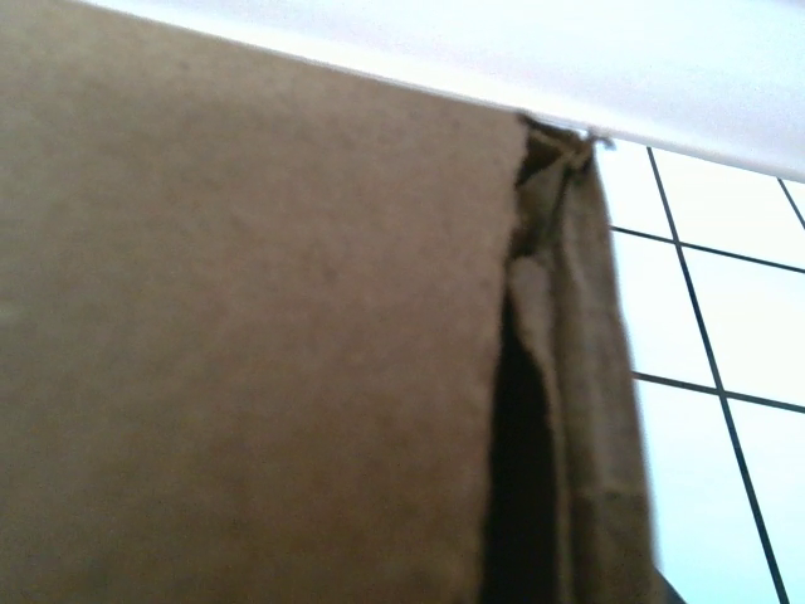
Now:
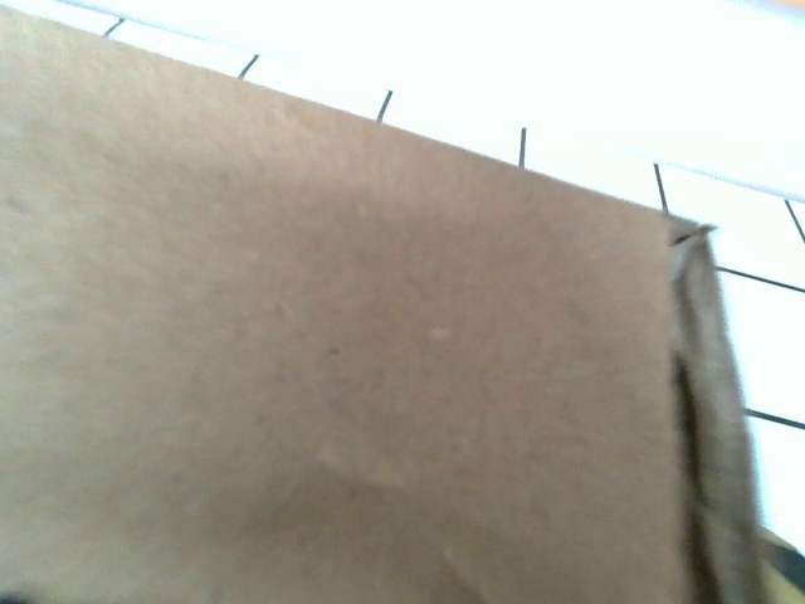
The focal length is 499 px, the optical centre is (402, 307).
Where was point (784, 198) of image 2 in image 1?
[776, 176]
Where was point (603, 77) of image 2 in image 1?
[591, 59]
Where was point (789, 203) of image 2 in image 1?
[782, 181]
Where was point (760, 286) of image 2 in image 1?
[762, 269]
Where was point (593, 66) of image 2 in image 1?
[581, 48]
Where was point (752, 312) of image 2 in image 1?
[757, 297]
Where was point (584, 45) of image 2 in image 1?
[571, 27]
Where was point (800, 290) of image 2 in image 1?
[801, 270]
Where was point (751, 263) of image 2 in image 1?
[751, 246]
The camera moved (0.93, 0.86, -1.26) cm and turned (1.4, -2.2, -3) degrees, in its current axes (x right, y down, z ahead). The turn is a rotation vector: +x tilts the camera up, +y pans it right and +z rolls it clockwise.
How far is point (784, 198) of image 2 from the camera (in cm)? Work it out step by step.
In image 1: (776, 176)
Lens distortion: small
Corrected for the turn = (776, 176) rotated by (-1.4, 2.2, 3) degrees = (811, 206)
Disparity in x = 811 - 784 = 27 px
Pixels from centre = 811 - 402 = 409 px
Depth = (focal length * move right - pixels from centre * move ahead) / disparity = (499 * 0.93 - 409 * (-1.26)) / 27 = (464.07 - (-515.34)) / 27 = 979.41 / 27 = 36.3 cm
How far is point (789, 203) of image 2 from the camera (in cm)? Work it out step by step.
In image 1: (782, 181)
Lens distortion: small
Corrected for the turn = (782, 181) rotated by (-1.4, 2.2, 3) degrees = (817, 211)
Disparity in x = 817 - 789 = 28 px
Pixels from centre = 817 - 402 = 415 px
Depth = (focal length * move right - pixels from centre * move ahead) / disparity = (499 * 0.93 - 415 * (-1.26)) / 28 = (464.07 - (-522.9)) / 28 = 986.97 / 28 = 35.2 cm
